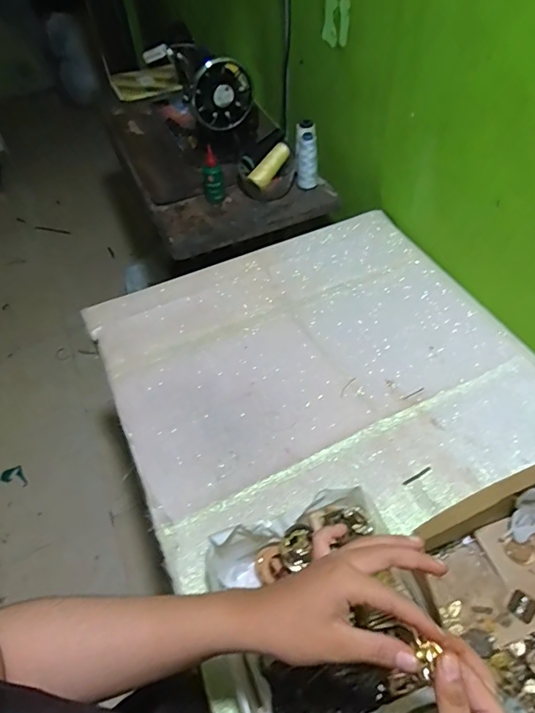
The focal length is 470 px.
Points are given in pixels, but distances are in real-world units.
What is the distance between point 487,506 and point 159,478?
39.1cm

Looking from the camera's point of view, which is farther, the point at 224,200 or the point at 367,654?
the point at 224,200

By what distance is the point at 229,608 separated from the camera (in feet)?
1.079

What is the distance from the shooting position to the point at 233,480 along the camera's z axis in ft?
2.032

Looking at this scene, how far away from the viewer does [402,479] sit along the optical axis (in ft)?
1.983

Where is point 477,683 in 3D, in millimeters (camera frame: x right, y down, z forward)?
(139, 216, 311)

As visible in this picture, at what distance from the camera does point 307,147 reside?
962mm

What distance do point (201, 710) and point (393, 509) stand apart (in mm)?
293

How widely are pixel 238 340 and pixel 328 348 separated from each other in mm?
148

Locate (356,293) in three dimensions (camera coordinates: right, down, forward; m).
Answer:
(0.154, -0.110, 0.820)

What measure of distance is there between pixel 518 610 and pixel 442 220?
57.9 cm

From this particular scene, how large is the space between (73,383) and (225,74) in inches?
44.64

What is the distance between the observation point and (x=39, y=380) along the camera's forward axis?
1668 mm

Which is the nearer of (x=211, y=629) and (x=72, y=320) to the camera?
(x=211, y=629)

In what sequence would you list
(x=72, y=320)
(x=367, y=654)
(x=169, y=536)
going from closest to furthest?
(x=367, y=654)
(x=169, y=536)
(x=72, y=320)

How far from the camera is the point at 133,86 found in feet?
4.388

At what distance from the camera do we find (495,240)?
70.9cm

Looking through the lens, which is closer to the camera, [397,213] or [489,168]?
[489,168]

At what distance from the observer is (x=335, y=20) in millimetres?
841

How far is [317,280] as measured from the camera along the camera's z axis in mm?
842

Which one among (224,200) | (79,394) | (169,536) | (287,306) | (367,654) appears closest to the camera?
(367,654)

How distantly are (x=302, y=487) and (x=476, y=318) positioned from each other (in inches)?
15.81

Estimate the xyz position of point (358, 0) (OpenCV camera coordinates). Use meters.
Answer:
(0.154, -0.605, 0.803)
